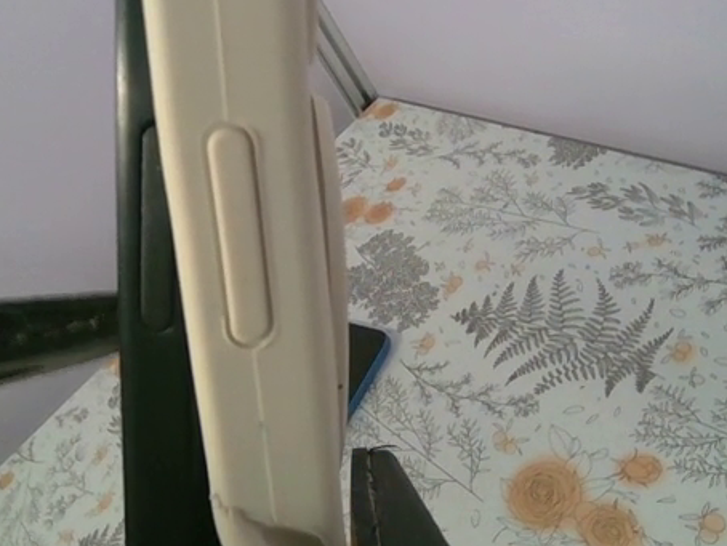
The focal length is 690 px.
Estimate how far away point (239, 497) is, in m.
0.061
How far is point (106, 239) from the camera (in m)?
0.769
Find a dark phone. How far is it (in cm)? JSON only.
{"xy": [369, 343], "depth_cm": 55.1}
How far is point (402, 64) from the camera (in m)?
0.747
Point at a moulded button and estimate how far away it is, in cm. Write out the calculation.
Pixel: (232, 170)
Endpoints: (227, 126), (253, 344)
Size in pixels = √((253 - 227)² + (344 - 126)²) = 220 px
Actual size ≈ 1.8 cm
Distance from the camera = focal length · actual size / size in pixels = 690 · 1.8 / 220 = 5.6 cm
